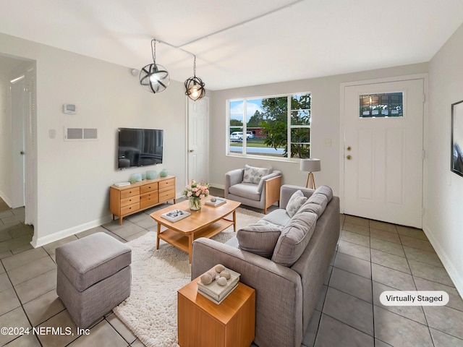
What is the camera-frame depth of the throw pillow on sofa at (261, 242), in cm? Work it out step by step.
Edge pixels: (237, 231), (276, 244)
Actual size across the view ≈ 29.9 cm
Size in pixels = √((276 - 237)² + (244 - 231)²) = 41 px
Focal length ≈ 230 px
Distance from the camera = focal length × actual size / size in pixels = 230 × 29.9 / 41 = 167.7 cm
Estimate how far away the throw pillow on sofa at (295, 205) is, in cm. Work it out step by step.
Edge pixels: (303, 193), (286, 212)
Actual size across the view ≈ 32.2 cm
Size in pixels = √((303 - 286)² + (212 - 193)²) = 25 px
Distance from the camera = focal length × actual size / size in pixels = 230 × 32.2 / 25 = 296.2 cm
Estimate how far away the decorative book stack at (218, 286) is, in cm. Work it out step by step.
Edge pixels: (226, 267), (207, 298)
Actual size across the view ≈ 22.7 cm
Size in pixels = √((226 - 207)² + (298 - 267)²) = 36 px
Distance from the camera = focal length × actual size / size in pixels = 230 × 22.7 / 36 = 145.0 cm
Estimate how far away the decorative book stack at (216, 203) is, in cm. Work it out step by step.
Edge pixels: (206, 204), (225, 199)
Actual size across the view ≈ 29.9 cm
Size in pixels = √((225 - 206)² + (204 - 199)²) = 20 px
Distance from the camera = focal length × actual size / size in pixels = 230 × 29.9 / 20 = 343.9 cm
